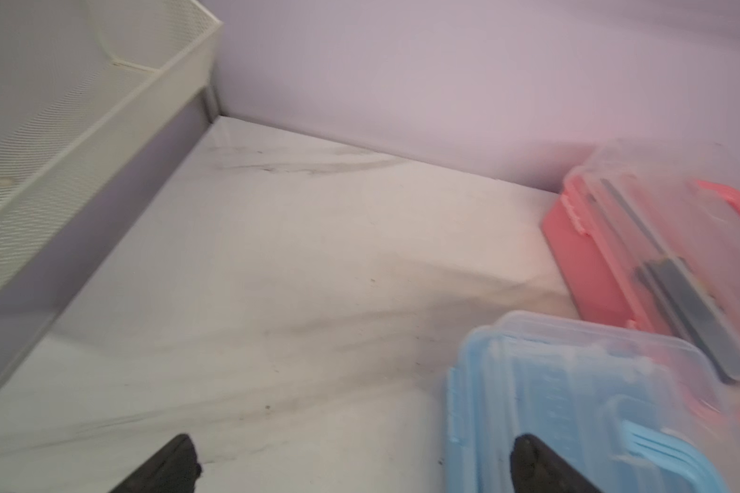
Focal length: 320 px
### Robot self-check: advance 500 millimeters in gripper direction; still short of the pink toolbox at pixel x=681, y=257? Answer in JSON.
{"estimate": false}

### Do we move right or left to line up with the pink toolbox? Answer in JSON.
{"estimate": "right"}

